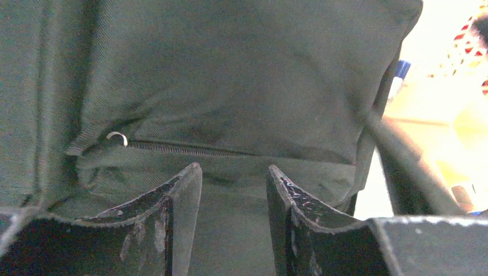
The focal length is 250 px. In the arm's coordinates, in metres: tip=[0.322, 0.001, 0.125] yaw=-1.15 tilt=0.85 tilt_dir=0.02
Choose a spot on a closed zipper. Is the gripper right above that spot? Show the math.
Closed zipper: pixel (184, 149)
Spot straight below the gripper: (221, 161)
Error right in the image ≈ -0.025 m
Error up in the image ≈ 0.009 m
Image right, in the arm's axes = (cos(yaw), sin(yaw)) = (cos(-1.15), sin(-1.15)) = (0.408, -0.913)
Image up, in the arm's axes = (-sin(yaw), cos(yaw)) = (0.913, 0.408)
Move = error right × image right + error up × image up = -0.025 × (0.408, -0.913) + 0.009 × (0.913, 0.408) = (-0.002, 0.026) m
Goal = tip + move = (0.322, 0.001) + (-0.002, 0.026) = (0.320, 0.027) m
Length of the move = √((-0.002)² + 0.026²) = 0.026 m
Lined up (within 0.02 m)? 0.026 ≥ 0.02, so no
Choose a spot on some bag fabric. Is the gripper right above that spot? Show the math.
Bag fabric: pixel (230, 75)
Spot straight below the gripper: (221, 161)
Error right in the image ≈ 0.009 m
Error up in the image ≈ 0.059 m
Image right, in the arm's axes = (cos(yaw), sin(yaw)) = (cos(-1.15), sin(-1.15)) = (0.408, -0.913)
Image up, in the arm's axes = (-sin(yaw), cos(yaw)) = (0.913, 0.408)
Move = error right × image right + error up × image up = 0.009 × (0.408, -0.913) + 0.059 × (0.913, 0.408) = (0.058, 0.016) m
Goal = tip + move = (0.322, 0.001) + (0.058, 0.016) = (0.380, 0.017) m
Length of the move = √(0.058² + 0.016²) = 0.060 m
Lined up (within 0.02 m)? 0.060 ≥ 0.02, so no
